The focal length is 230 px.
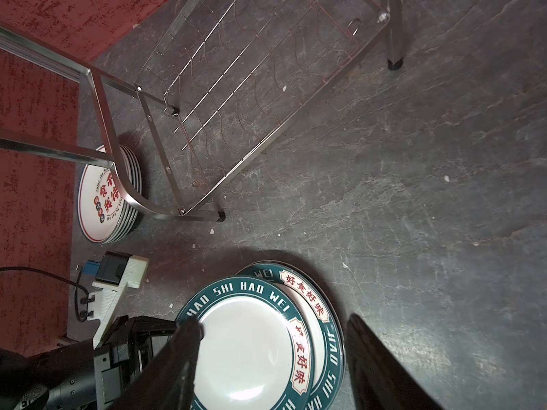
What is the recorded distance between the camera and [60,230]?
644mm

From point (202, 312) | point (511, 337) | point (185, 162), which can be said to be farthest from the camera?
point (185, 162)

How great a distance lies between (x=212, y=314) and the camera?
1.061 feet

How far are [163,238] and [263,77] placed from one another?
12.95 inches

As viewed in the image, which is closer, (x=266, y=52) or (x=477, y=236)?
(x=477, y=236)

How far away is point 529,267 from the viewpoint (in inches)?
8.38

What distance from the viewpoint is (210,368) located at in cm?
32.3

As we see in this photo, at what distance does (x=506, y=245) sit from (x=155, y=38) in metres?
0.68

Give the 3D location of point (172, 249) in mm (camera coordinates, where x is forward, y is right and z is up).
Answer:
(432, -190, -78)

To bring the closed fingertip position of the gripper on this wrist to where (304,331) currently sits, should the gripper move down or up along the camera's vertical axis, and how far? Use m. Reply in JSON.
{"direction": "down", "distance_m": 0.090}

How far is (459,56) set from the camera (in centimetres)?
24.5

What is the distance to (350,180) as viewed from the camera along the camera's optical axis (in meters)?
0.29

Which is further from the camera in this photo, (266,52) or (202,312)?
(266,52)

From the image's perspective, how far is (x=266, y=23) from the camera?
36.5cm

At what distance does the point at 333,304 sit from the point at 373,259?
7.3 cm

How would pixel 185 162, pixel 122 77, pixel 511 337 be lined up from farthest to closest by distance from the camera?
pixel 122 77 → pixel 185 162 → pixel 511 337

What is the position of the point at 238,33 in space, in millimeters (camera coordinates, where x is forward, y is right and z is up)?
(391, -61, 275)

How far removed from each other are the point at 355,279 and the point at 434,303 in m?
0.08

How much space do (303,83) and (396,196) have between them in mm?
191

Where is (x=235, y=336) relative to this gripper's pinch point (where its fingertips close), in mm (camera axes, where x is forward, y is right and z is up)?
(221, -52, -118)

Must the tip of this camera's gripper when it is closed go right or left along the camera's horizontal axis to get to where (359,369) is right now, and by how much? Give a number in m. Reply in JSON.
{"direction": "right", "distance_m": 0.032}

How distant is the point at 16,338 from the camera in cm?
55.4

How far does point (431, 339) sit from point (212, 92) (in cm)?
45.1

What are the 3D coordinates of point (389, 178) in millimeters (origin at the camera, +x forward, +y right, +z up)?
(270, 135, 29)

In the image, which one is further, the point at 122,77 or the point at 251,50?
the point at 122,77

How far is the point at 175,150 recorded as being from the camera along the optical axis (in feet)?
1.47

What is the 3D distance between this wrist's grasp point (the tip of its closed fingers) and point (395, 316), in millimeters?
222
